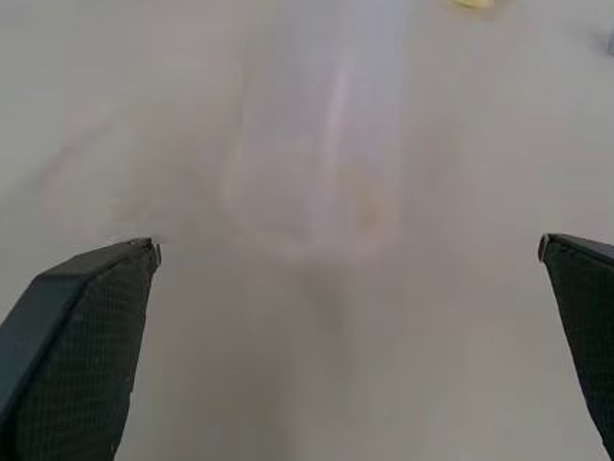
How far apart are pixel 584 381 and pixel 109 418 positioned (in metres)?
0.071

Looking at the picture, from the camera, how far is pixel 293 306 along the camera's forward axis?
0.231m

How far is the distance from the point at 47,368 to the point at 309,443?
129mm

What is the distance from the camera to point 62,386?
6.5cm

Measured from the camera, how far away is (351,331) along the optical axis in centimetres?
22.4

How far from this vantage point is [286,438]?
6.92 inches

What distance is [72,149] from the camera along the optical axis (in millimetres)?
285

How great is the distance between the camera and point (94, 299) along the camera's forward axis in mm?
75

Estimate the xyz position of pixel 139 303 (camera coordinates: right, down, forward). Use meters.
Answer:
(-0.027, 0.012, 0.093)

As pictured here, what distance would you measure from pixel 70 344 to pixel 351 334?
0.539ft

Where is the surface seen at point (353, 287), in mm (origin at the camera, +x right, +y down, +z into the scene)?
(20, 25, 244)

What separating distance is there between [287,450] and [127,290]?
4.11 inches

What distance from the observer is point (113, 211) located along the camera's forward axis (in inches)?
10.08

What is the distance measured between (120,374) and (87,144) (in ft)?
0.763

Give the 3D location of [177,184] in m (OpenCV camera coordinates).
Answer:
(-0.063, -0.022, 0.278)

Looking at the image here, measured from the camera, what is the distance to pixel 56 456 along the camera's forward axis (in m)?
0.064

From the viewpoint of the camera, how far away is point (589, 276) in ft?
0.280
